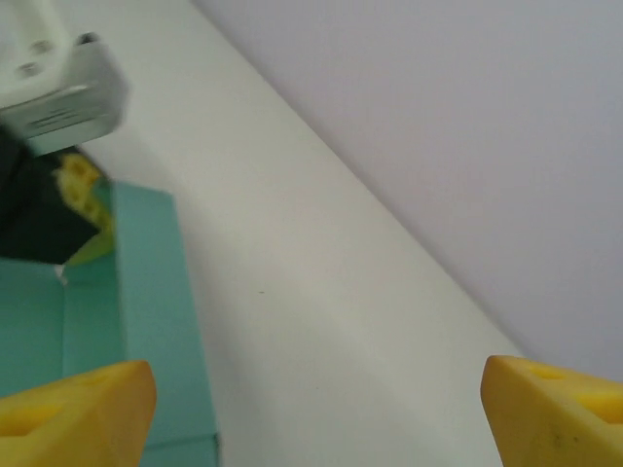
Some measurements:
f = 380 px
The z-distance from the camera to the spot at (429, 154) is 52 cm.
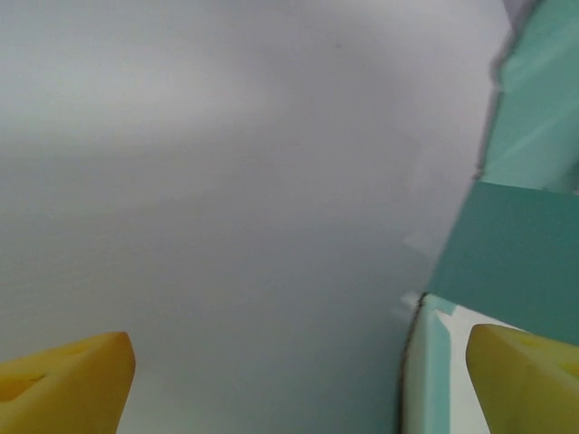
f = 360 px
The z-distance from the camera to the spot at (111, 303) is 13 cm.
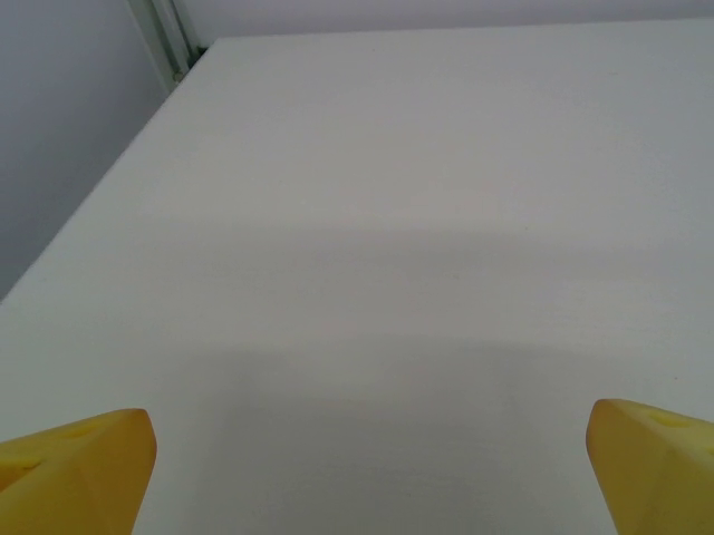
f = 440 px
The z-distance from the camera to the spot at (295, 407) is 18 cm.
